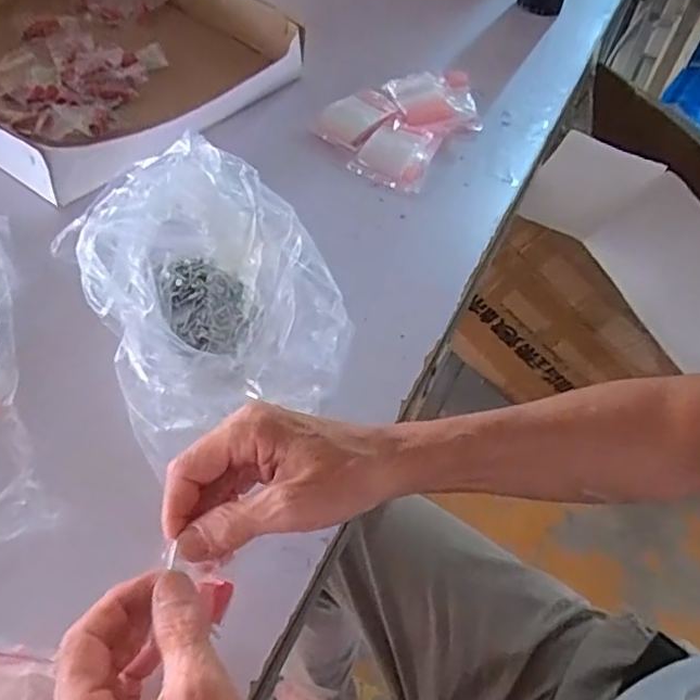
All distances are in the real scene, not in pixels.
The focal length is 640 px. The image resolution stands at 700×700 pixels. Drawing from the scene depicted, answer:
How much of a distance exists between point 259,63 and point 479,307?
0.602m

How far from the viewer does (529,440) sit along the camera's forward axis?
36.9 centimetres

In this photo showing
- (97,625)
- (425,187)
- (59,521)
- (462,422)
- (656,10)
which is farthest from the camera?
(656,10)

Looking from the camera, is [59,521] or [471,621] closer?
[59,521]

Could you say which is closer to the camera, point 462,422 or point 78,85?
point 462,422

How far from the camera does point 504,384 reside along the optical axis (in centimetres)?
130.7

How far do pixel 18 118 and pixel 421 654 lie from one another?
2.094 ft

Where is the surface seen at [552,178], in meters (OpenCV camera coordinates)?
(0.268, -0.226, 0.838)

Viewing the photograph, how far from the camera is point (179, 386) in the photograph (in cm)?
43.7

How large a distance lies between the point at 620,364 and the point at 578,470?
78.8 centimetres

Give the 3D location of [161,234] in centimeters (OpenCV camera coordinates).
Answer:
(-14.4, -8.8, 49.4)

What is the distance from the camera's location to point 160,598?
30.4cm

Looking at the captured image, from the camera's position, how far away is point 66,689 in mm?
271

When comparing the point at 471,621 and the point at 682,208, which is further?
the point at 682,208

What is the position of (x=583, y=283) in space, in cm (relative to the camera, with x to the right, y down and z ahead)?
(37.8, -10.7, 102.9)

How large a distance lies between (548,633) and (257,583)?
0.248 metres

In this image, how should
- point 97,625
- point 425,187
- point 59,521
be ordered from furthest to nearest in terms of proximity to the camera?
point 425,187, point 59,521, point 97,625

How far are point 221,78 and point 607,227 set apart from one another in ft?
1.864

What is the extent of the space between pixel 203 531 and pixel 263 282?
0.766 ft

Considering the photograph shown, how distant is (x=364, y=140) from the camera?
68.3 centimetres

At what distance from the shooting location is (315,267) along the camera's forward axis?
500 mm

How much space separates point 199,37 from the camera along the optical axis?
809mm

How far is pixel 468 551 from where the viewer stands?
542 mm
